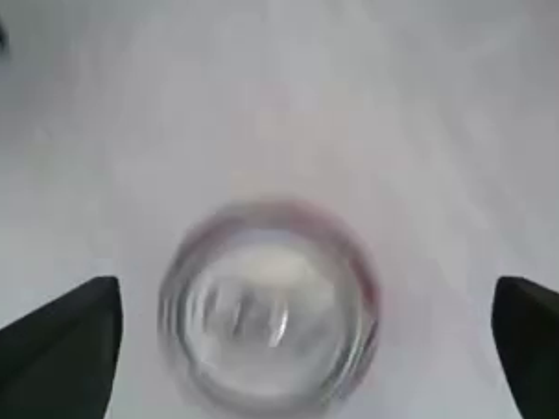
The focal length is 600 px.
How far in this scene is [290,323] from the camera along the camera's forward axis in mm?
282

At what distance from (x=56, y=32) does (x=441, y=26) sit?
7.77 inches

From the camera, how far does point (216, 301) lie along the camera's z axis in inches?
11.23

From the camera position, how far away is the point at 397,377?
27.6 cm

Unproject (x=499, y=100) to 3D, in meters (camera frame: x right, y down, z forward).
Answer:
(0.105, -0.052, 0.290)

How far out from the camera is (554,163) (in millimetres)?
285

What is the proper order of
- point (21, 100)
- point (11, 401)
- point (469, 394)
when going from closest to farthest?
point (11, 401)
point (469, 394)
point (21, 100)

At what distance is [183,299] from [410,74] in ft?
0.509

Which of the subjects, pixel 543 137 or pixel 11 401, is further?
pixel 543 137

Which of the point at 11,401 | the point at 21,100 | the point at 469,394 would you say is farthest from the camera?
the point at 21,100

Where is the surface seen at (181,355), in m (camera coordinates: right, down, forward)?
(-0.047, 0.069, 0.283)

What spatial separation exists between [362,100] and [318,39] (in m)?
0.038

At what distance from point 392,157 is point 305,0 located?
3.60 inches

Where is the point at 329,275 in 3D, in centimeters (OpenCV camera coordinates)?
(2.3, 3.1, 28.4)

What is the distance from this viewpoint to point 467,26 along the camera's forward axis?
0.296 meters

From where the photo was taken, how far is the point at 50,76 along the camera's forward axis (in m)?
0.305

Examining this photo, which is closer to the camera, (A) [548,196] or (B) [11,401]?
(B) [11,401]

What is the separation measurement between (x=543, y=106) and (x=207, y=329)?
19.2cm

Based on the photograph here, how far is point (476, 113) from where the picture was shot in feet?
0.951

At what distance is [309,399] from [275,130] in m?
0.129

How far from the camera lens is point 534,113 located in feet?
0.946

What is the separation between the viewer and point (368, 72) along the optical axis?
0.296 m
